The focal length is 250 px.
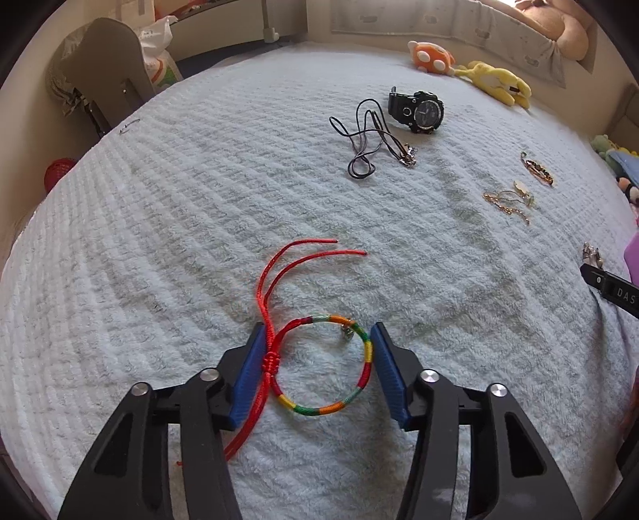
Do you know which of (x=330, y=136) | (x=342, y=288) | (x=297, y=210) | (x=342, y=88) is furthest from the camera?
(x=342, y=88)

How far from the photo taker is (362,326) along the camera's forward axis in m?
0.12

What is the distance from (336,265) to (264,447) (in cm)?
10.0

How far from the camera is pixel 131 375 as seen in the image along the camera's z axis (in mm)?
96

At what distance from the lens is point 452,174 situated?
183mm

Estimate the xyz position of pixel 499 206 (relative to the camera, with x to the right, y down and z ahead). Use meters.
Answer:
(0.152, -0.052, 0.163)

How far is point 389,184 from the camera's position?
0.17 m

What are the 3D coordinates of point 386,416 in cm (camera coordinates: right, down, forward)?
(2.9, 6.6, 9.1)

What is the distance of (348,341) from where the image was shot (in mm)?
111

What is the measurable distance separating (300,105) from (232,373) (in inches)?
12.46

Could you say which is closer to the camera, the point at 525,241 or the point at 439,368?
the point at 439,368

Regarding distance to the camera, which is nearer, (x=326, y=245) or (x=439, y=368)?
(x=439, y=368)

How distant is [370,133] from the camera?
223 mm

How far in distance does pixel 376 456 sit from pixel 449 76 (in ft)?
2.68

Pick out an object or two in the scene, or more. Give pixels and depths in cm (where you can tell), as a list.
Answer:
- rainbow thread bracelet [364, 375]
- black watch [417, 112]: 21.7 cm
- black cord necklace [378, 131]

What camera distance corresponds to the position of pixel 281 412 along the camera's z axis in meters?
0.09

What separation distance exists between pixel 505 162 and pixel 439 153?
10.4 cm

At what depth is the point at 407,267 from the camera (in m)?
0.13
